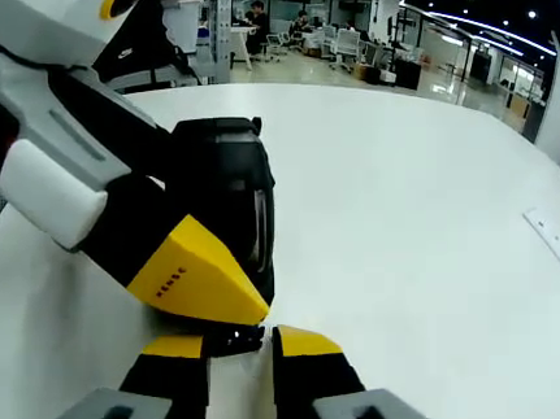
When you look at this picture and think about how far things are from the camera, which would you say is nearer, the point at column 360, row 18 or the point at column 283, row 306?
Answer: I'd say the point at column 283, row 306.
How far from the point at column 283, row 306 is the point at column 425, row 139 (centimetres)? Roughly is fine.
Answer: Approximately 35 centimetres.
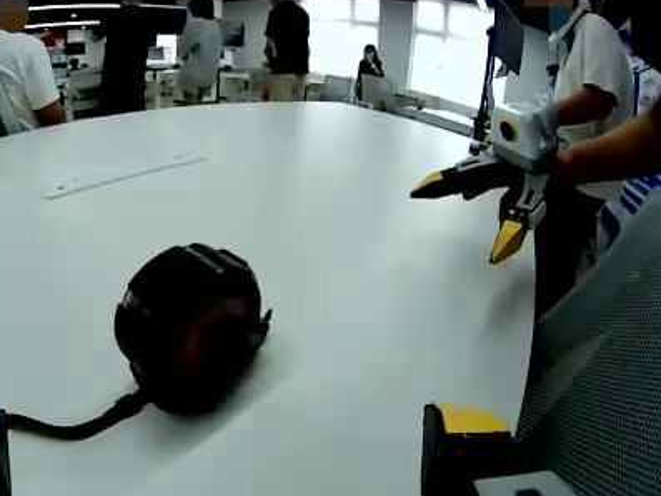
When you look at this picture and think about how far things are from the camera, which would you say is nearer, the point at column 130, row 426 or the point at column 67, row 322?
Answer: I'd say the point at column 130, row 426.
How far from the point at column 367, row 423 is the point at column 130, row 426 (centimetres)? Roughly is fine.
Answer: Approximately 14 centimetres.
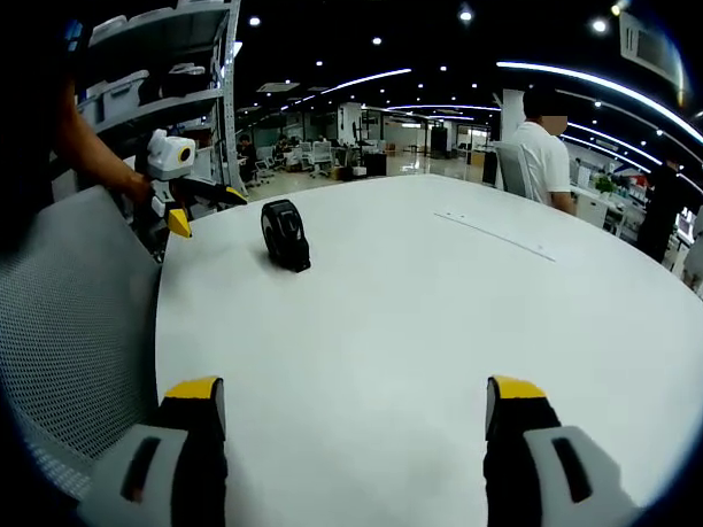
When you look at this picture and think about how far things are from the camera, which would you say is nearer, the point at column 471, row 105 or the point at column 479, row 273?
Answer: I'd say the point at column 479, row 273.
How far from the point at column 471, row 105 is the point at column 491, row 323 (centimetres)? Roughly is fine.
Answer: Approximately 648 centimetres.
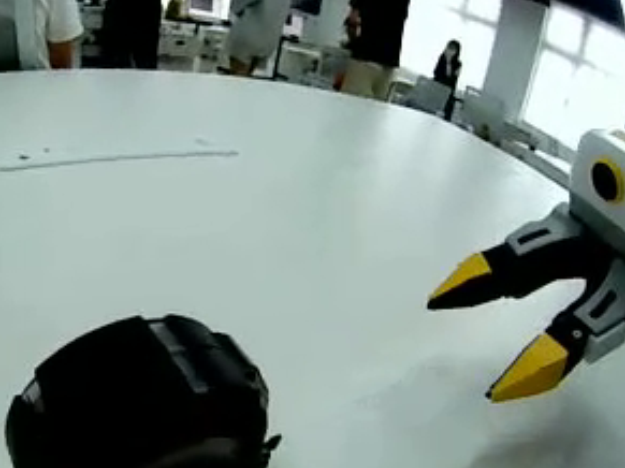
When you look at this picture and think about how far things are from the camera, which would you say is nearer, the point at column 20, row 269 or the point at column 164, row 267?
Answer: I'd say the point at column 20, row 269.
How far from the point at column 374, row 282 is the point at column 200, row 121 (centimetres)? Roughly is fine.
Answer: Approximately 39 centimetres.
